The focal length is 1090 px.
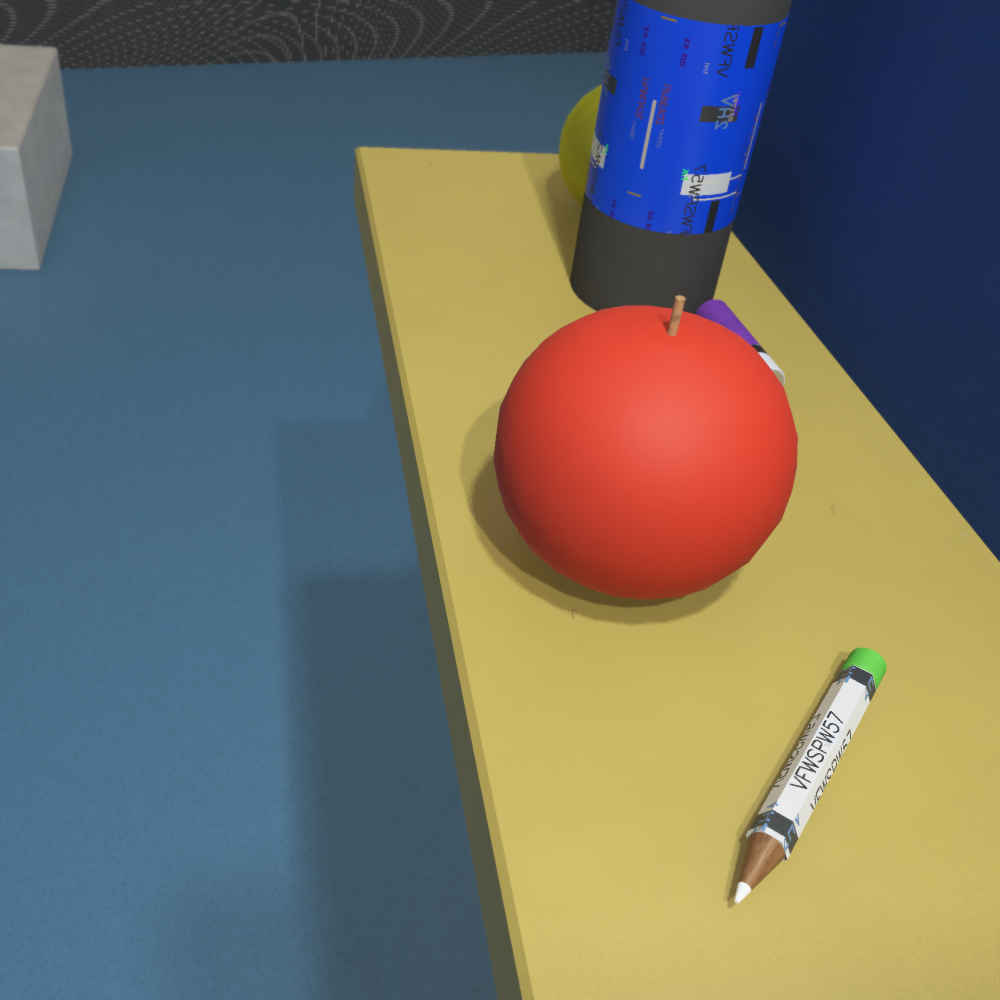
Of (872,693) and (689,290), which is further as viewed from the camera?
(689,290)

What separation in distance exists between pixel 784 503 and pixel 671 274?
16.0cm

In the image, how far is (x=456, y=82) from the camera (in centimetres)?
314.3

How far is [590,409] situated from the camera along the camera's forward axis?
0.27 m

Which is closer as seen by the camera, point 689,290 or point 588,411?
point 588,411

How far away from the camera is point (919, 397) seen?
37.6 cm

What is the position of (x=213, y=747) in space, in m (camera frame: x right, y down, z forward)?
(-0.340, 0.294, 1.289)

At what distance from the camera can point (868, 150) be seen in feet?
1.30

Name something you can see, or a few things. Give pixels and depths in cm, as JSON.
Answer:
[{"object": "pencil", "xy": [809, 768], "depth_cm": 25.8}]

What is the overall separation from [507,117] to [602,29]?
2.408ft

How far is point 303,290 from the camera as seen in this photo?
2.13 metres

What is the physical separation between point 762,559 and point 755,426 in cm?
7.4

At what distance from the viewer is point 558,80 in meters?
3.25

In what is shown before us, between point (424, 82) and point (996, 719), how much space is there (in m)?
3.11

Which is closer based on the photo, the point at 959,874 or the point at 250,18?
the point at 959,874

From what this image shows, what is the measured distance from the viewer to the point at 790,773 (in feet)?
0.84

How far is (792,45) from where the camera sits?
446 mm

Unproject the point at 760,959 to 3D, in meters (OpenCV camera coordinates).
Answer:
(0.055, 0.097, 0.230)
